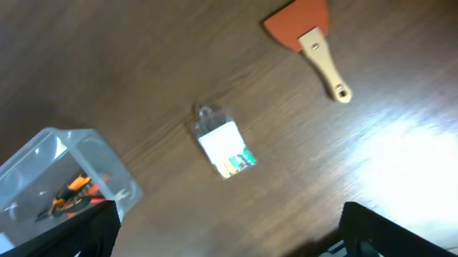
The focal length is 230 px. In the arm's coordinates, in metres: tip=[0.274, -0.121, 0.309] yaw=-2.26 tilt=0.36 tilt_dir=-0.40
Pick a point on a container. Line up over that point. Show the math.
Container: at (79, 147)
Where the gripper would land: (247, 131)
Gap right in the image ≈ -0.258 m
Gap up in the image ≈ -0.019 m
Image right, in the arm's axes = (cos(yaw), sin(yaw)) = (cos(-2.26), sin(-2.26)) = (-0.636, -0.772)
Image up, in the arm's axes = (-sin(yaw), cos(yaw)) = (0.772, -0.636)
Move = gap right · image right + gap up · image up = -0.258 · (-0.636, -0.772) + (-0.019) · (0.772, -0.636) = (0.149, 0.211) m
New position = tip + move = (0.274, -0.121) + (0.149, 0.211) = (0.423, 0.090) m
Distance to move = √(0.149² + 0.211²) = 0.258 m
Lined up already (within 0.02 m)? 0.258 ≥ 0.02, so no
